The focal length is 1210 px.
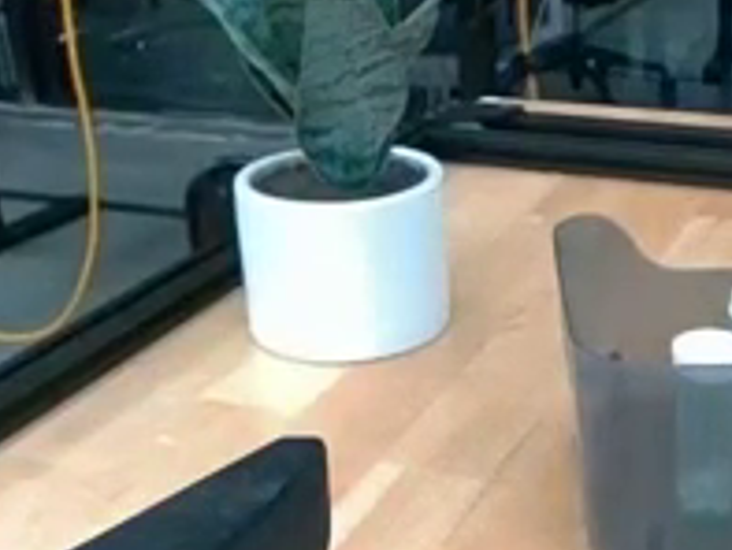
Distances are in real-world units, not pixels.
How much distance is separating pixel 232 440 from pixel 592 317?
0.502ft

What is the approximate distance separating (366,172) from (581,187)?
0.794 ft

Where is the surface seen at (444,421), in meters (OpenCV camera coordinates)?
(0.034, 0.060, 0.494)

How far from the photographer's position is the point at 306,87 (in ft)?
1.757

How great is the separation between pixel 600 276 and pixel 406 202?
0.111m

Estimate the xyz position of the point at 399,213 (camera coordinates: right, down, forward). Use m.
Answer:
(0.017, -0.028, 0.547)

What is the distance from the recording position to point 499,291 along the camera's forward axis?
2.033 feet

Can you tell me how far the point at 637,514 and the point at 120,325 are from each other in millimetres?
300

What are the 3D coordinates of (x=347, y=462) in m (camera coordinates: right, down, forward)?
(-0.005, 0.072, 0.469)

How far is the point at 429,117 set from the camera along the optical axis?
88.8 cm

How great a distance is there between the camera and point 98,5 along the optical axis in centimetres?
372.1

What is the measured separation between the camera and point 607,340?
47.6 centimetres

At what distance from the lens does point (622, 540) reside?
37.5 centimetres

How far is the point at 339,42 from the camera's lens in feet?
1.666

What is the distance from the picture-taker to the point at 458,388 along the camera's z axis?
52.3cm

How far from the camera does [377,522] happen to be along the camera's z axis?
16.93 inches

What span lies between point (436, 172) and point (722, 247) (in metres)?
0.187
